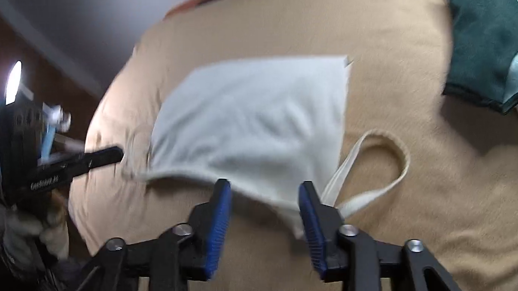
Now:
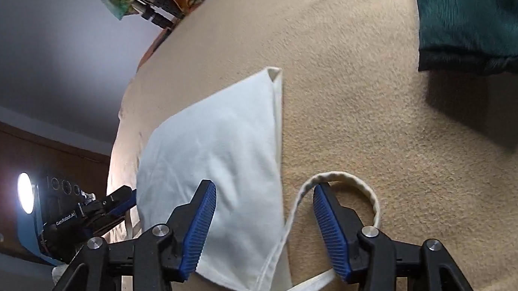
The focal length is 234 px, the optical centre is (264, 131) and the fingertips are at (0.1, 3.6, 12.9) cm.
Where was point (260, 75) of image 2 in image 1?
[338, 58]
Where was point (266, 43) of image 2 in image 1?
[337, 40]
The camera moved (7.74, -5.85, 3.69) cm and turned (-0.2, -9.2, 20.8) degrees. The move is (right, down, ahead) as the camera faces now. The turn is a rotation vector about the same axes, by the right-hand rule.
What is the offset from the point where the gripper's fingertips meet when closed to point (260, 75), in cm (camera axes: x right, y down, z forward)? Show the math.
Match in image 1: (338, 58)
Lens distortion: small
Without the rotation = (338, 58) rotated by (0.2, 9.2, -20.8) degrees = (347, 23)
Shift in x = 347 - 260 = 87 px
Pixels from centre = 347 - 264 = 83 px
Depth = (focal length * move right - pixels from centre * move ahead) / shift = (234 * 7.74 - 83 * 3.69) / 87 = (1811.16 - 306.27) / 87 = 1504.89 / 87 = 17.3 cm
Right of the camera = (x - centre x) * depth / focal length = (260 - 264) * 17.3 / 234 = -0.3 cm
Down from the camera = (y - centre y) * depth / focal length = (75 - 131) * 17.3 / 234 = -4.1 cm
From the fingertips = (right, down, depth) - fingertips = (-0.3, -4.1, 17.3) - (0.1, 3.6, 12.9) = (-0.4, -7.7, 4.4) cm
Between the fingers? no
